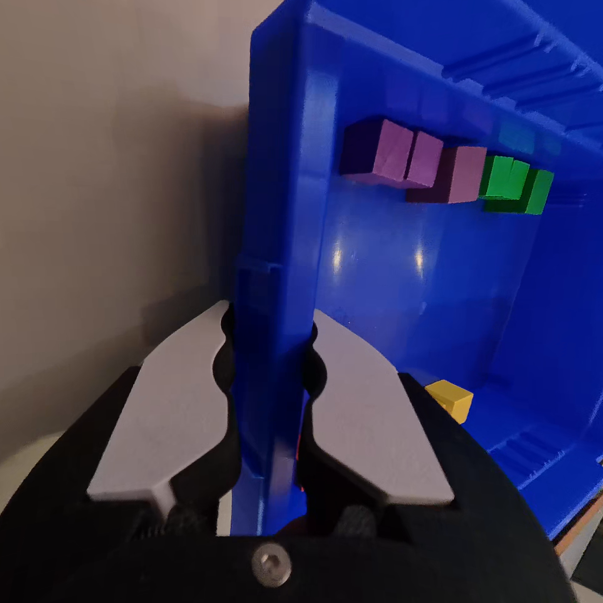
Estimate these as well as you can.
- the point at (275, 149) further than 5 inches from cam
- no
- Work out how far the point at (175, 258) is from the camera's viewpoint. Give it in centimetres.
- 12.8 centimetres
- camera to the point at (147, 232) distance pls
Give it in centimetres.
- 12.0 centimetres
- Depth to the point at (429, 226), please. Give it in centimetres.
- 21.5 centimetres
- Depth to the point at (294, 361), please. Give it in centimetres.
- 11.1 centimetres
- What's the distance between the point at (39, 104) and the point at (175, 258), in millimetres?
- 58 millimetres
